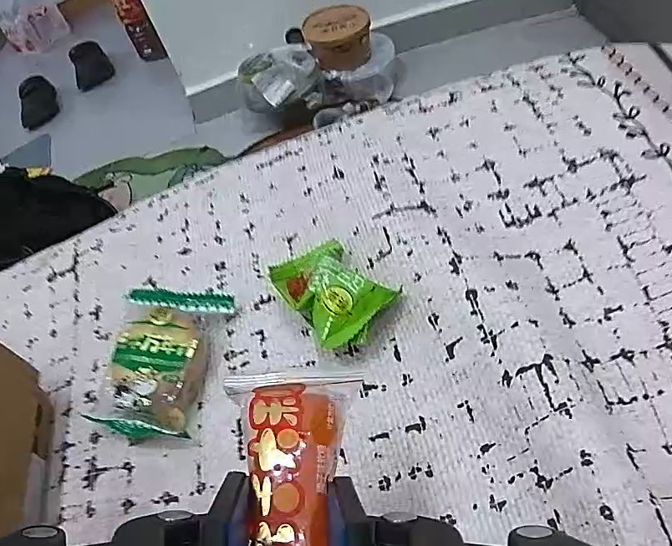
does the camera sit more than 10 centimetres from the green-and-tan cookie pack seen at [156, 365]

Yes.

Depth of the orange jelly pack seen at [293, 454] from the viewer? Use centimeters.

In camera coordinates, the orange jelly pack seen at [293, 454] has a depth of 13.9 centimetres.

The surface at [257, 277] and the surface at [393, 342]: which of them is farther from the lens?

Given the surface at [257, 277] and the surface at [393, 342], the farther one from the lens is the surface at [257, 277].

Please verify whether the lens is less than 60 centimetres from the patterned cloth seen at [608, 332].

Yes.

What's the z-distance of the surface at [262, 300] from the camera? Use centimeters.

The surface at [262, 300] appears at a camera distance of 31.8 centimetres.

